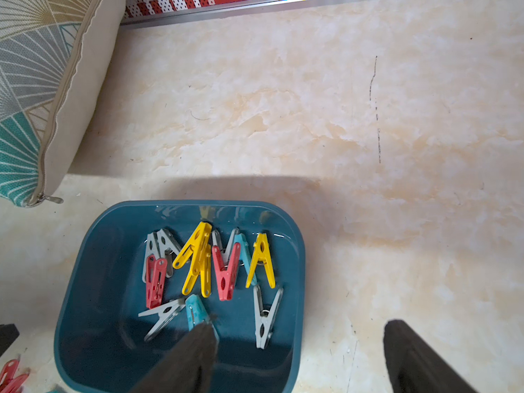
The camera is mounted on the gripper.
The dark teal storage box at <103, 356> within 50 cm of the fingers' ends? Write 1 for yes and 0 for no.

1

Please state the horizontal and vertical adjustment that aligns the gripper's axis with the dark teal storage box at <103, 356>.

left by 19.6 cm, then down by 14.6 cm

